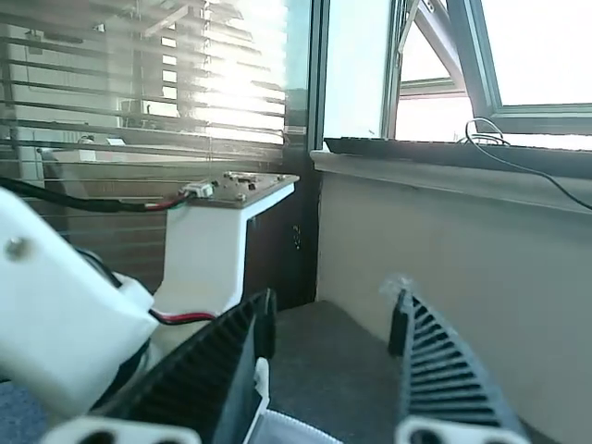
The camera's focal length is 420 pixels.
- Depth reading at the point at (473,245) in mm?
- 490 mm
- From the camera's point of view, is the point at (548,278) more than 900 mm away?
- no
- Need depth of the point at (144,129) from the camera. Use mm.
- 574 mm
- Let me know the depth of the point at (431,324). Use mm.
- 109 mm
